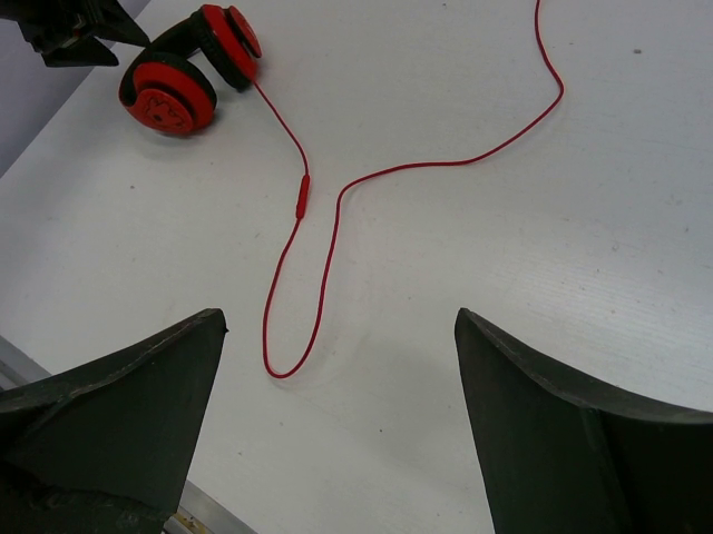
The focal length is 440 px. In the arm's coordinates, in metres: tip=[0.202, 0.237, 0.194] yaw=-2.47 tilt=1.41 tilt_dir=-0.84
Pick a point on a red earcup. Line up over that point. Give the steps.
Red earcup: pixel (172, 105)
Where the gripper would land: (429, 419)
Error right in the picture ≈ -0.235 m
Error up in the picture ≈ 0.316 m
Picture right, in the arm's axes = (cos(yaw), sin(yaw)) = (cos(-2.47), sin(-2.47)) = (-0.783, -0.622)
Picture up, in the arm's axes = (-sin(yaw), cos(yaw)) = (0.622, -0.783)
Move = error right · picture right + error up · picture up = -0.235 · (-0.783, -0.622) + 0.316 · (0.622, -0.783) = (0.381, -0.101) m
Target = tip + move = (0.202, 0.237) + (0.381, -0.101) = (0.583, 0.136) m
Length of the move = √(0.381² + (-0.101)²) = 0.394 m
Lined up already (within 0.02 m)? 0.394 ≥ 0.02, so no
